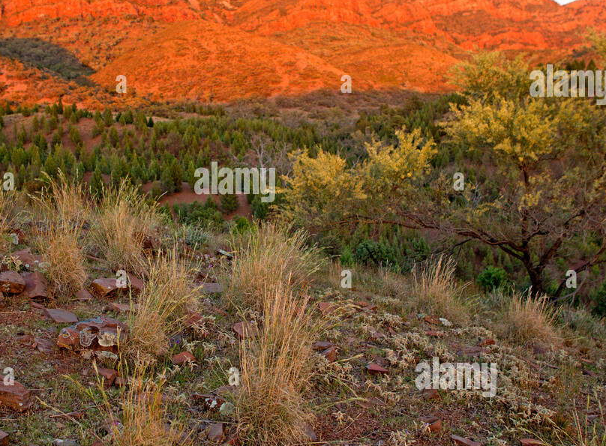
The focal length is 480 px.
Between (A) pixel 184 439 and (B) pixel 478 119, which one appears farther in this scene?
(B) pixel 478 119

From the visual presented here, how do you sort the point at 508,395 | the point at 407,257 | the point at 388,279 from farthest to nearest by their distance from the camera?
the point at 407,257 > the point at 388,279 > the point at 508,395

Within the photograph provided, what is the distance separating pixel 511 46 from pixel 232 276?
88066 millimetres

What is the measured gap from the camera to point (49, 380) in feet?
9.83

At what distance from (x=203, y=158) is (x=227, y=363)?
603 inches

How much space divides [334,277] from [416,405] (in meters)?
3.24

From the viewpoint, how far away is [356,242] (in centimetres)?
1178

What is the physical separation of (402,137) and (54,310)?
7936 millimetres

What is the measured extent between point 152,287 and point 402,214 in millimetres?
7107

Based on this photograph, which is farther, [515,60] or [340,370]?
[515,60]

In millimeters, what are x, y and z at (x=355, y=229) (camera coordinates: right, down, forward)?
(1217, 159, 12072)

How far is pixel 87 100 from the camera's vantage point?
3464 cm

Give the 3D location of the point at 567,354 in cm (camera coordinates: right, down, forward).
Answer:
(275, 138, 555)

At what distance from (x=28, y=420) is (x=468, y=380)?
329cm

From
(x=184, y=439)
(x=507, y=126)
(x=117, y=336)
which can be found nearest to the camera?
(x=184, y=439)

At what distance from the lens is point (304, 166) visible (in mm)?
11268

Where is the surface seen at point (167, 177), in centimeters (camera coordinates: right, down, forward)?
(-453, -153, 1546)

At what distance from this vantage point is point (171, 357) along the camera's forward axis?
3520 millimetres

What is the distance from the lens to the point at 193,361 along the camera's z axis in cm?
357

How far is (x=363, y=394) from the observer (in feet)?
12.2

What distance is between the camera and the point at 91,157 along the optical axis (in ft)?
52.3

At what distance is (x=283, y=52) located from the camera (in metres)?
49.7

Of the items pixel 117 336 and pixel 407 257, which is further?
pixel 407 257
